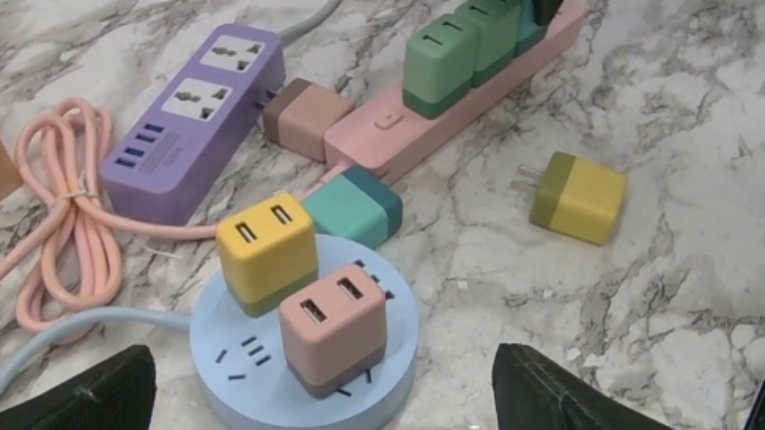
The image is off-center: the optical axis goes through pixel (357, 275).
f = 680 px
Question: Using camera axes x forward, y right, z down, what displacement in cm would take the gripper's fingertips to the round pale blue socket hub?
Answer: [14.2, -1.8, 4.5]

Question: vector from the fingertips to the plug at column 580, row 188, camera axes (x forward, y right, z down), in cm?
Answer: [22.8, 13.0, -6.6]

